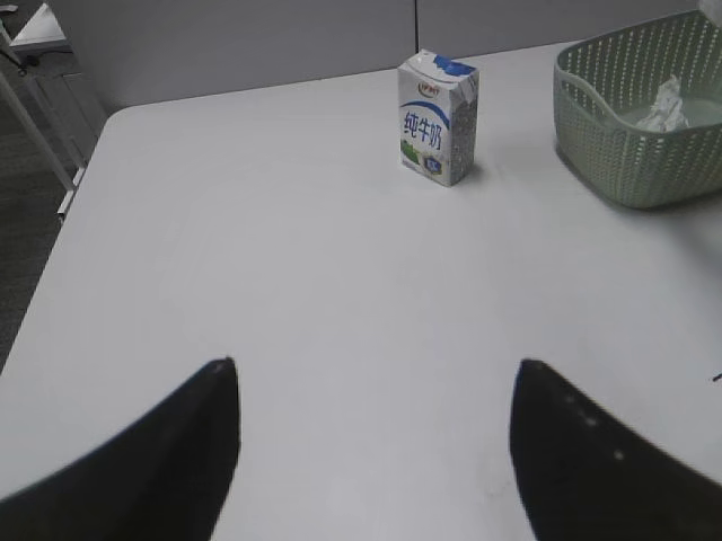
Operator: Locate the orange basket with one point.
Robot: orange basket not visible
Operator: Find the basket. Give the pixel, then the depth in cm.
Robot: (632, 158), 41.2 centimeters
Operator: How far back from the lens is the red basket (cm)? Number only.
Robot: no red basket visible
